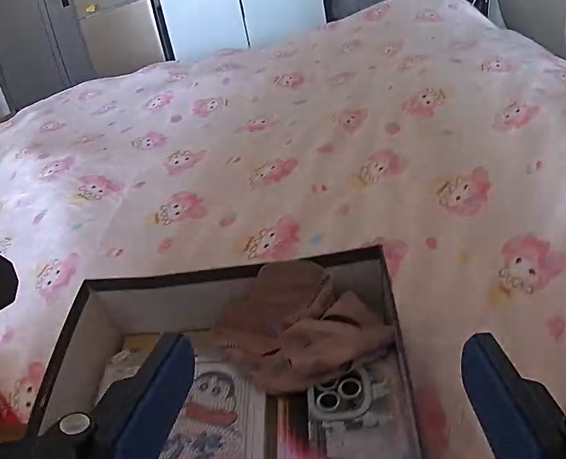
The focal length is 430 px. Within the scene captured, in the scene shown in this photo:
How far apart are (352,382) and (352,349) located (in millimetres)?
28

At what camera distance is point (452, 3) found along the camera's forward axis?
1.029m

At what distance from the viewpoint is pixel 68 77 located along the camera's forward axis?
2427 mm

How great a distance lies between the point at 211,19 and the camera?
6.070 feet

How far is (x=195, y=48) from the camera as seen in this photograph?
1949 millimetres

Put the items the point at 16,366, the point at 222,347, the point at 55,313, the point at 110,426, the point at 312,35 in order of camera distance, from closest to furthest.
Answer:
1. the point at 110,426
2. the point at 222,347
3. the point at 16,366
4. the point at 55,313
5. the point at 312,35

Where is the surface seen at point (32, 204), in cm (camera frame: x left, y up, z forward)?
(47.5, 4.5, 71.0)

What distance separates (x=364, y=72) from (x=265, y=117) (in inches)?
10.00

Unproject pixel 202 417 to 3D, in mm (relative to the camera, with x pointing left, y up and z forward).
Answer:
(70, -157, 330)

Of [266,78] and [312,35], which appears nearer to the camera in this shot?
[266,78]

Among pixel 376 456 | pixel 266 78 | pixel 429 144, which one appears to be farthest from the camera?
pixel 266 78

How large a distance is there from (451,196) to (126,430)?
51.4cm

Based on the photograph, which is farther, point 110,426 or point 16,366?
point 16,366

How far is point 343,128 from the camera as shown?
0.737m

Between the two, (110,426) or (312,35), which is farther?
(312,35)

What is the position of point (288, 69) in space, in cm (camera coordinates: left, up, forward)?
(-1.0, 40.4, 103.4)

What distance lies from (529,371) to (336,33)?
108.5 cm

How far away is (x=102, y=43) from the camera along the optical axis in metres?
1.983

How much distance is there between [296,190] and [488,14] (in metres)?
1.074

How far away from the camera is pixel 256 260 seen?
0.522 meters

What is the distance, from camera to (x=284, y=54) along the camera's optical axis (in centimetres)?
111.8

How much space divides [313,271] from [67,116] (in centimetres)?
102.2

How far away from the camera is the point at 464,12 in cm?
98.6
